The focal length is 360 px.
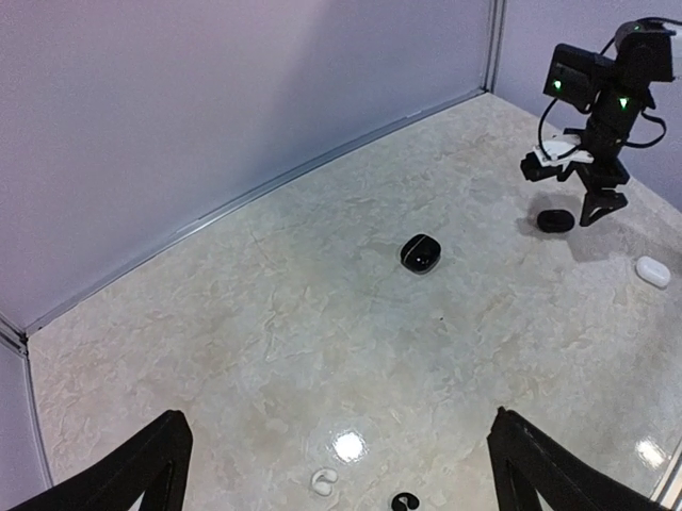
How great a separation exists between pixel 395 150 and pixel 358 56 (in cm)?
18.6

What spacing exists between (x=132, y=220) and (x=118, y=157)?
113 millimetres

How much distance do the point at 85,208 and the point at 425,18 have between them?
0.688 metres

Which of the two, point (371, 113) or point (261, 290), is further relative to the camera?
point (371, 113)

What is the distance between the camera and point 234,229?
1.805 feet

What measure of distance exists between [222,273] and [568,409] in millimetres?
483

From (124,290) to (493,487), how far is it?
0.555m

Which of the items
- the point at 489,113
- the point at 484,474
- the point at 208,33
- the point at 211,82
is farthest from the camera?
the point at 489,113

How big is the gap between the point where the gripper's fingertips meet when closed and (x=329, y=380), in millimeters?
309

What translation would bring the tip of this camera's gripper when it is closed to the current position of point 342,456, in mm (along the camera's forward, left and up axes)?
(239, -5, -158)

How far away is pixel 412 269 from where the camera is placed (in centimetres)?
47.2

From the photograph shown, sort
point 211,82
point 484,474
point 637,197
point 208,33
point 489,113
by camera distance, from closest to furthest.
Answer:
point 484,474 → point 208,33 → point 211,82 → point 637,197 → point 489,113

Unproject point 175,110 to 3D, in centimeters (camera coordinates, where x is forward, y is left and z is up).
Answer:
(44.9, 22.8, 19.8)

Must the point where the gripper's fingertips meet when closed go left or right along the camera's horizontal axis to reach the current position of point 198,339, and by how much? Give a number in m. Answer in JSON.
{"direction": "left", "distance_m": 0.178}

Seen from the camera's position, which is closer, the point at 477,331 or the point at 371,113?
the point at 477,331

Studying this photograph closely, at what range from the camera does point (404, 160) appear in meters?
0.628

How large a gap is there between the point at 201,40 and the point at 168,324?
1.266 feet

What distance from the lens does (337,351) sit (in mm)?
409

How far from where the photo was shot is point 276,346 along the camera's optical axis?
16.52 inches

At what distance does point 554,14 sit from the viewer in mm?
582

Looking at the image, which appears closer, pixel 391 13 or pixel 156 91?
pixel 156 91

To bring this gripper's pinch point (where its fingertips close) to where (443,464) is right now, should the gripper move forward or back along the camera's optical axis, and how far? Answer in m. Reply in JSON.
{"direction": "forward", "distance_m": 0.222}

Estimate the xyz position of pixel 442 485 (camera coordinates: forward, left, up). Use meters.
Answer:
(0.301, -0.105, -0.236)

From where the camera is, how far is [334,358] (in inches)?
15.93

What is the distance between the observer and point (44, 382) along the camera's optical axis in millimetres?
389

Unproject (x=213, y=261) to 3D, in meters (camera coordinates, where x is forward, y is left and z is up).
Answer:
(0.511, 0.182, -0.015)

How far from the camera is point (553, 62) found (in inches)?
13.27
